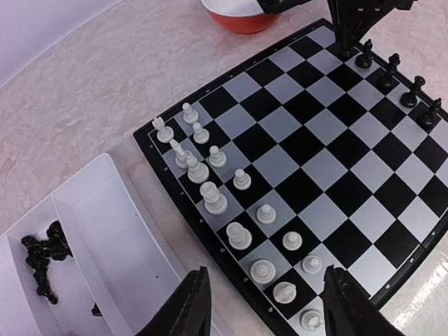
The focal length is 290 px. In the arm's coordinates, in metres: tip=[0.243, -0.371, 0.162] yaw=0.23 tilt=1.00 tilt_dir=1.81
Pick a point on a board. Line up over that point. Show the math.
Board: pixel (371, 186)
Going straight down, the gripper lands at: (270, 291)
Offset right in the image ≈ 0.095 m
Offset up in the image ≈ 0.086 m
Image right, in the arm's axes = (cos(yaw), sin(yaw)) = (cos(0.23), sin(0.23)) = (0.974, 0.228)
Image up, in the arm's axes = (-sin(yaw), cos(yaw)) = (-0.228, 0.974)
Move = offset right * image right + offset up * image up = 0.095 * (0.974, 0.228) + 0.086 * (-0.228, 0.974) = (0.073, 0.105) m
Target = tip + move = (0.243, -0.371) + (0.073, 0.105) = (0.316, -0.266) m
Distance to move = sqrt(0.073^2 + 0.105^2) = 0.128 m
Lined up already (within 0.02 m)? 0.128 >= 0.02, so no
